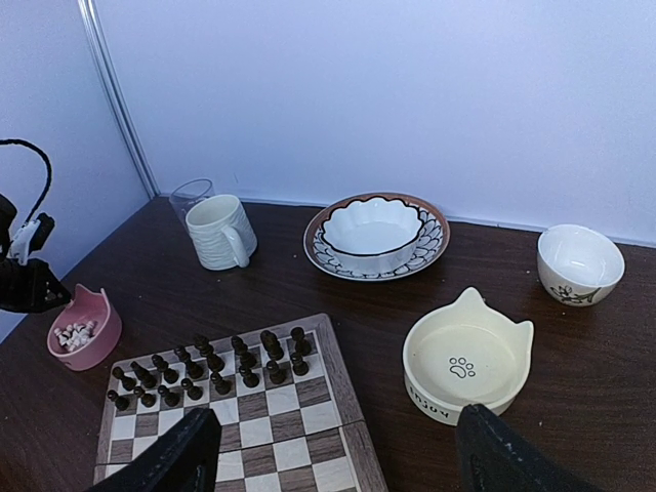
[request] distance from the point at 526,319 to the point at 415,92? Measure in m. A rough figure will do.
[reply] 0.35 metres.
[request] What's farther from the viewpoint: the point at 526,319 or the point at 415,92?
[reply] The point at 415,92.
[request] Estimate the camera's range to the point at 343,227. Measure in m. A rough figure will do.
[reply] 0.52 metres.
